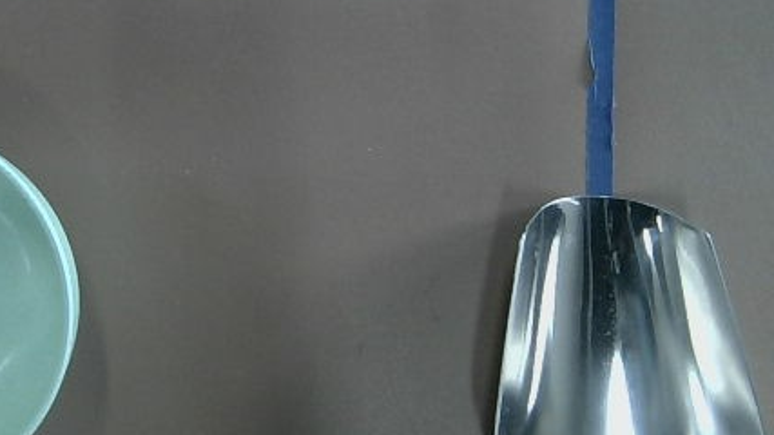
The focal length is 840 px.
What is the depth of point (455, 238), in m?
0.33
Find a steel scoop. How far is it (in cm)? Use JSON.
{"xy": [629, 419], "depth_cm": 30.5}
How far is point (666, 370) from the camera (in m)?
0.30
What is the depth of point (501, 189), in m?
0.33
